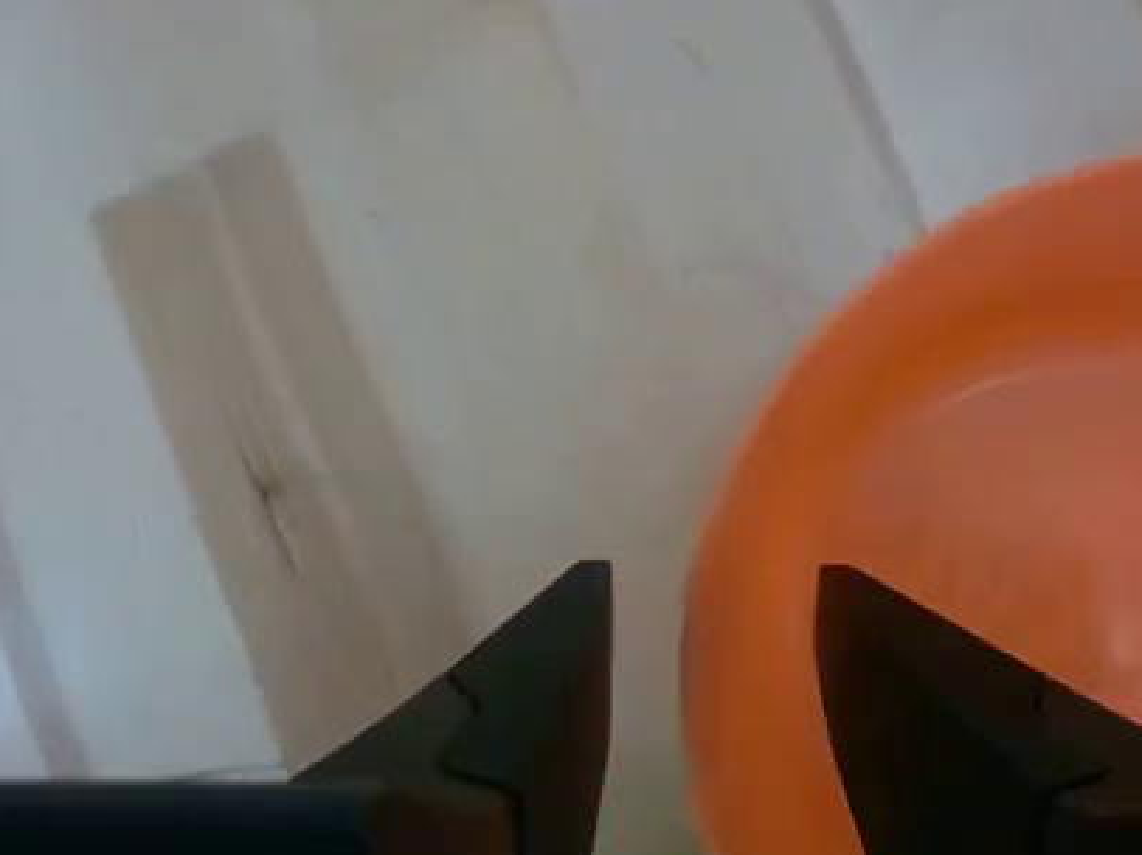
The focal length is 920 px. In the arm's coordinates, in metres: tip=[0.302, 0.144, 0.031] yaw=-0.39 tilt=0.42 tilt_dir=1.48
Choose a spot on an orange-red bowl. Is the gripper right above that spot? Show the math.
Orange-red bowl: at (1134, 493)
Going straight down, the gripper lands at: (726, 578)
Error right in the picture ≈ 0.062 m
Error up in the picture ≈ 0.013 m
Picture right, in the arm's axes = (cos(yaw), sin(yaw)) = (cos(-0.39), sin(-0.39)) = (0.925, -0.380)
Picture up, in the arm's axes = (-sin(yaw), cos(yaw)) = (0.380, 0.925)
Move = error right * picture right + error up * picture up = 0.062 * (0.925, -0.380) + 0.013 * (0.380, 0.925) = (0.062, -0.012) m
New position = tip + move = (0.302, 0.144) + (0.062, -0.012) = (0.364, 0.132) m
Length of the move = sqrt(0.062^2 + (-0.012)^2) = 0.063 m
Lined up (within 0.02 m)? 0.063 >= 0.02, so no
